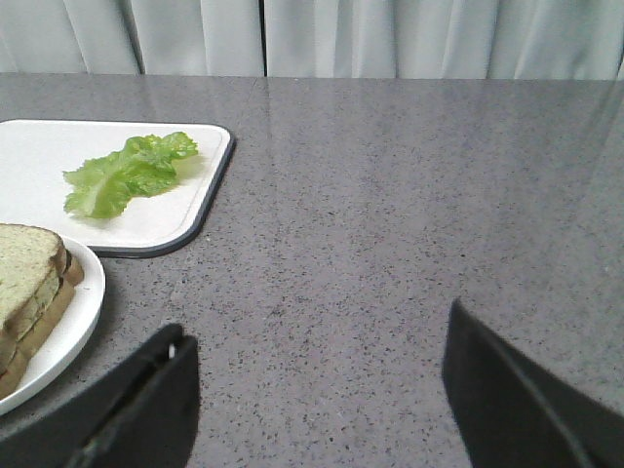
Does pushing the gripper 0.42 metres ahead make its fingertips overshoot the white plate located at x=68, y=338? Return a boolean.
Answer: True
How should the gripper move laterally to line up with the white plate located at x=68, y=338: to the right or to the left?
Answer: Left
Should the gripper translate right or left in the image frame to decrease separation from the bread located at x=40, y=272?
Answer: Left
